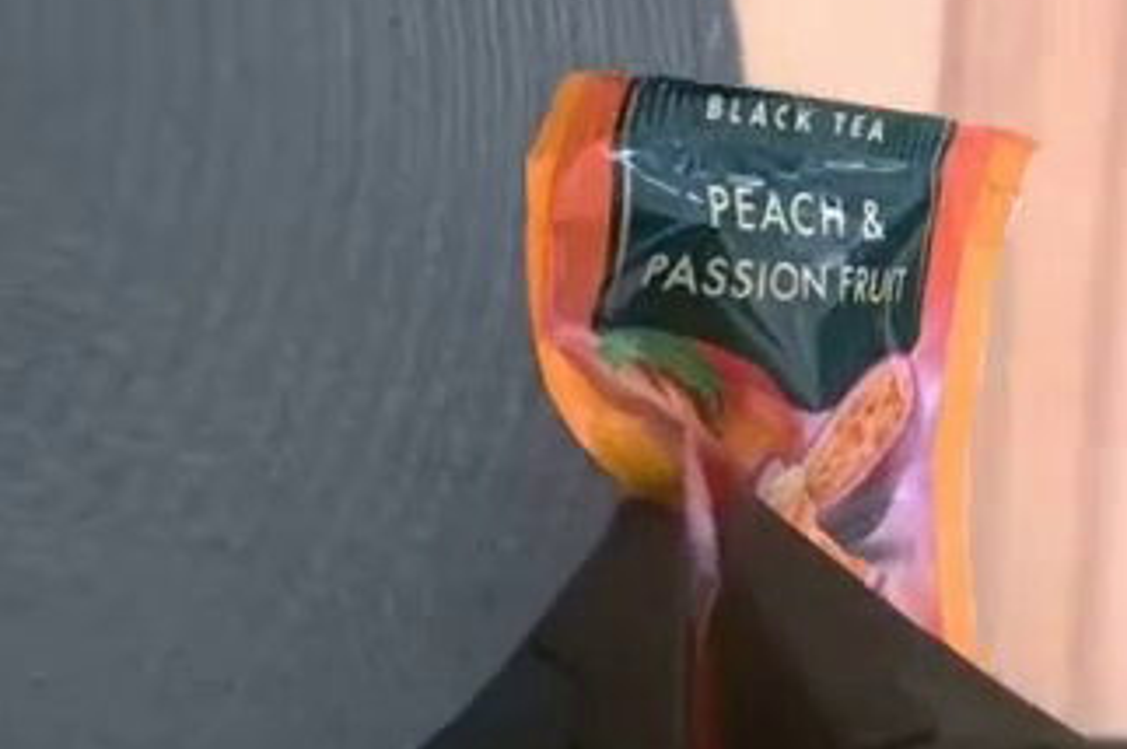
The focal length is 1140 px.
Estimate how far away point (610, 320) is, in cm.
11.3
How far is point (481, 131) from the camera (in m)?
0.161
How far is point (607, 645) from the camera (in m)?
0.073
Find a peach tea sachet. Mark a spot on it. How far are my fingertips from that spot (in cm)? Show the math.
Where the fingertips would meet: pixel (683, 549), depth ≈ 10.9 cm
Peach tea sachet: pixel (778, 320), depth ≈ 11.6 cm
Ahead = object depth - fingertip depth = 11.6 - 10.9 = 0.7 cm
Right of the fingertips ≈ 1.0 cm
Down from the fingertips ≈ -2.2 cm
Distance = √(ahead² + right² + down²) = √(0.7² + 1.0² + (-2.2)²) = 2.5 cm
